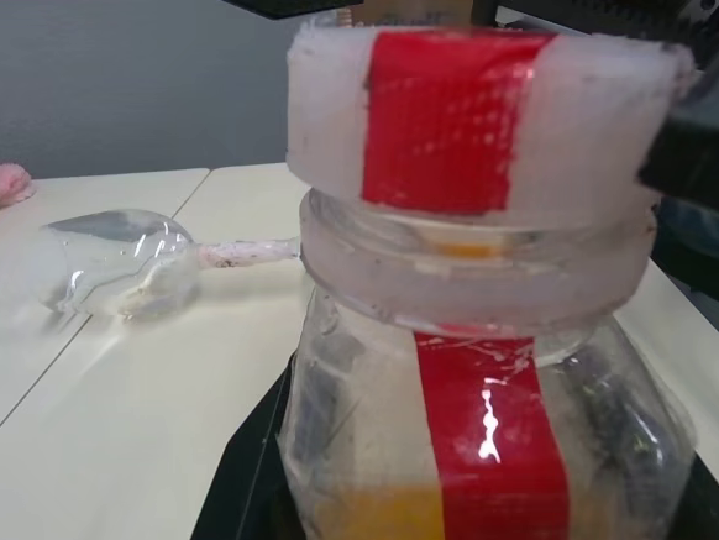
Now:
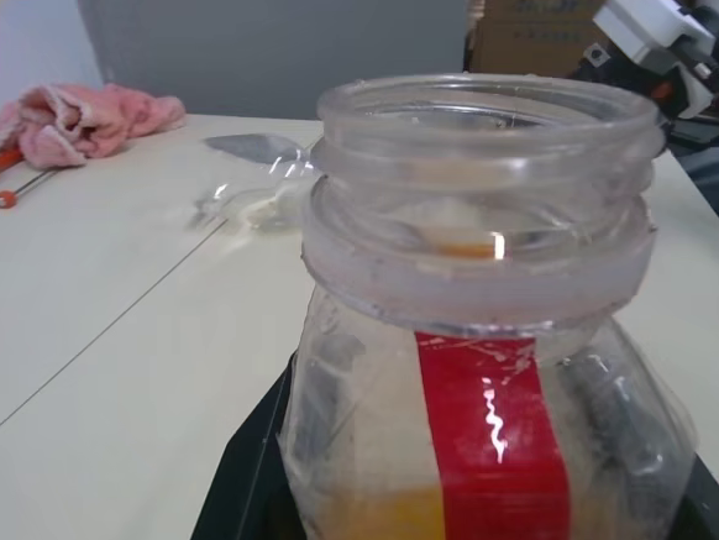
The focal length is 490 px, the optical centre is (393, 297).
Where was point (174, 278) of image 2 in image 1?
[30, 407]
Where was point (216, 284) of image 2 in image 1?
[86, 405]
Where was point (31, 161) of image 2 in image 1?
out of view
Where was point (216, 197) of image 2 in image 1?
[72, 290]
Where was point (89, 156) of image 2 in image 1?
out of view
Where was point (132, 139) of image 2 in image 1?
out of view
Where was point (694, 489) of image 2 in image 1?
on the gripper
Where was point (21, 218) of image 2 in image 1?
out of view
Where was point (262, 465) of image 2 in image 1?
on the gripper
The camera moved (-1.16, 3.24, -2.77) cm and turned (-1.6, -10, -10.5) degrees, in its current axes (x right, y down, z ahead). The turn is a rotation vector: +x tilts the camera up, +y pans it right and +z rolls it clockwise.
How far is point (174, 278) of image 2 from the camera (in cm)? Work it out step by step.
Match in image 1: (30, 407)
Lens distortion: small
Without the rotation = (30, 407) rotated by (1.6, 10, 10.5) degrees = (138, 329)
Parallax in y = 329 - 278 = 51 px
Pixels from centre = 329 - 297 = 32 px
Depth = (focal length × move down - pixels from centre × move ahead) / parallax = (490 × 3.24 - 32 × (-2.77)) / 51 = (1587.6 - (-88.64)) / 51 = 1676.24 / 51 = 32.9 cm
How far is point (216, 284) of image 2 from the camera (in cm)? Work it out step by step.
Match in image 1: (86, 405)
Lens distortion: small
Without the rotation = (86, 405) rotated by (1.6, 10, 10.5) degrees = (183, 337)
Parallax in y = 337 - 284 = 53 px
Pixels from centre = 337 - 297 = 40 px
Depth = (focal length × move down - pixels from centre × move ahead) / parallax = (490 × 3.24 - 40 × (-2.77)) / 53 = (1587.6 - (-110.8)) / 53 = 1698.4 / 53 = 32.0 cm
